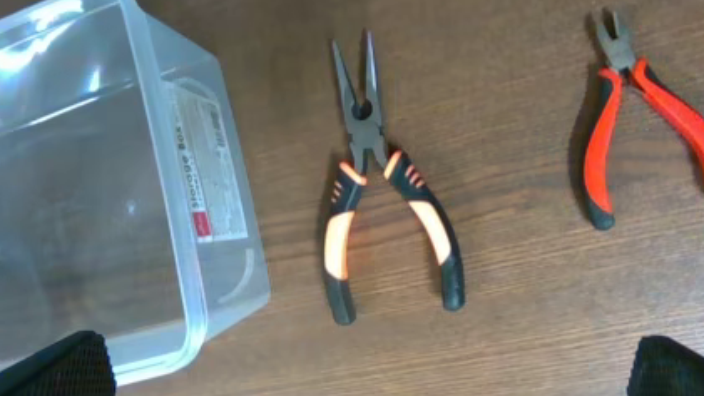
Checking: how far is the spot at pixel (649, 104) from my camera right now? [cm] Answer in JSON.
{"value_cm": 27.3}
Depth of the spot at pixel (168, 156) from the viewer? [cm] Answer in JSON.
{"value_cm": 24.5}
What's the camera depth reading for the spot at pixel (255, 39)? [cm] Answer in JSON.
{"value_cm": 34.0}
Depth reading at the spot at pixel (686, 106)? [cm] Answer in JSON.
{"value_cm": 25.9}
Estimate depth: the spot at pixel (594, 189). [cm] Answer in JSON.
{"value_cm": 27.1}
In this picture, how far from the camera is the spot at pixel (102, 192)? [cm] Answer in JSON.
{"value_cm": 37.2}
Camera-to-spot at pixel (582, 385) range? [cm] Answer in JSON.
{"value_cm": 28.5}
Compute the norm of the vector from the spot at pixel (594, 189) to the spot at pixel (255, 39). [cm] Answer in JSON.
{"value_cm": 21.9}
